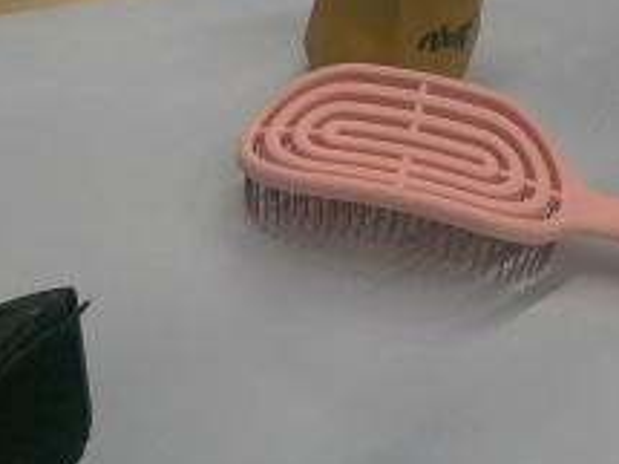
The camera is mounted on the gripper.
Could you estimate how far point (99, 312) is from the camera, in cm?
19.0
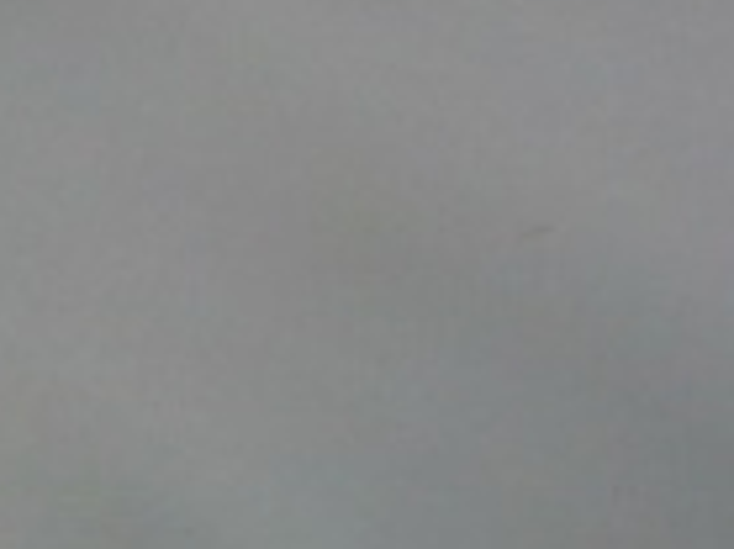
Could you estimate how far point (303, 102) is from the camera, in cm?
23.0
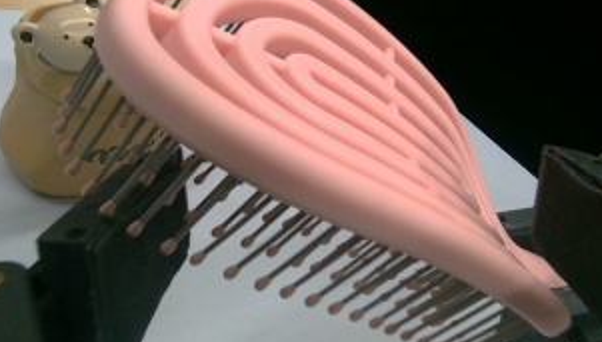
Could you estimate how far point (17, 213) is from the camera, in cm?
21.2
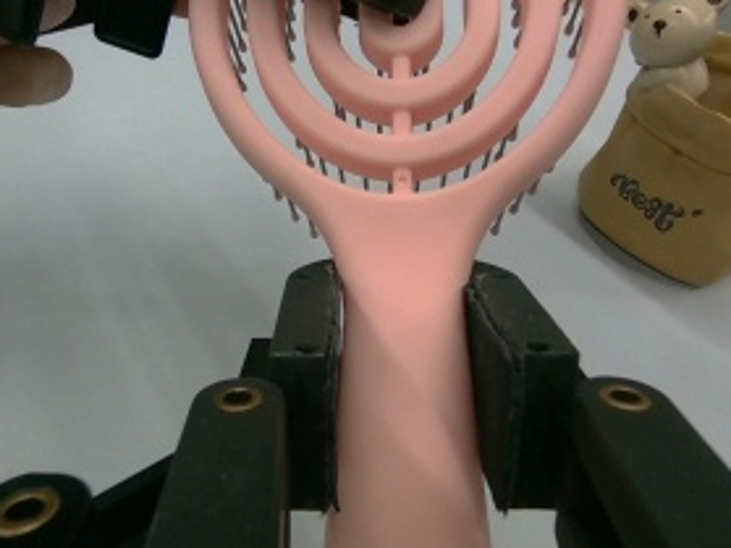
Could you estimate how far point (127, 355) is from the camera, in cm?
22.3
